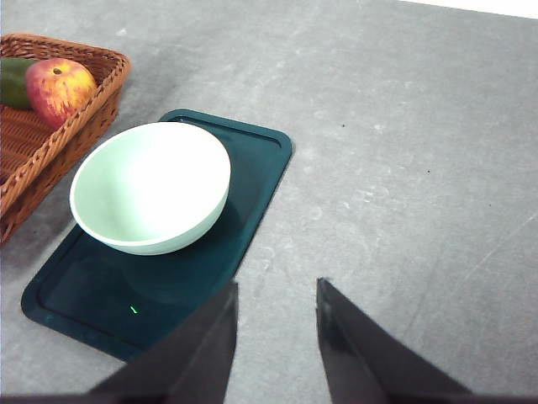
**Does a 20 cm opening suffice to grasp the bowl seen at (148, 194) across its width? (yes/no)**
Yes.

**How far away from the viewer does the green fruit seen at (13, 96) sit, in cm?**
43.1

